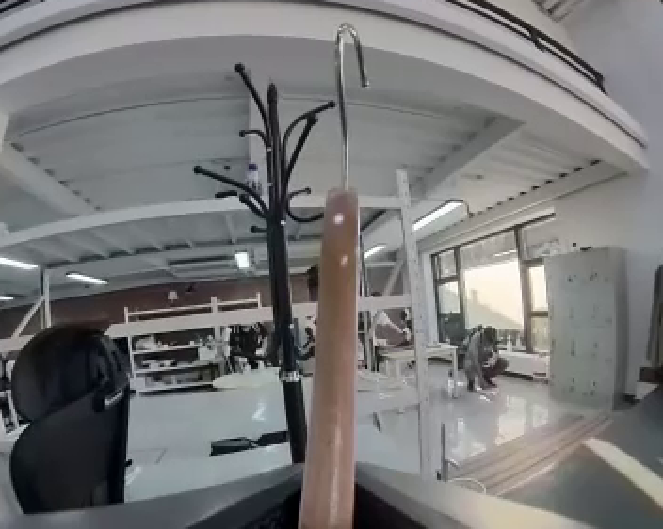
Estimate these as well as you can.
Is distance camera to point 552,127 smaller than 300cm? yes
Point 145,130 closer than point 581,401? yes
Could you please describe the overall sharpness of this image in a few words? Somewhat soft and grainy
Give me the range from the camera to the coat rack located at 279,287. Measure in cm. 65
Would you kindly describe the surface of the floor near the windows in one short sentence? The floor is pale and glossy, with visible reflections of light.
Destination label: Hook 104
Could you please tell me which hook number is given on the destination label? Hook 104
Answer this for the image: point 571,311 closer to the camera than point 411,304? no
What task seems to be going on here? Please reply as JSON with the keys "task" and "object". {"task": "possibly hanging up or taking down a hanger", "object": "hanger with a metal hook"}
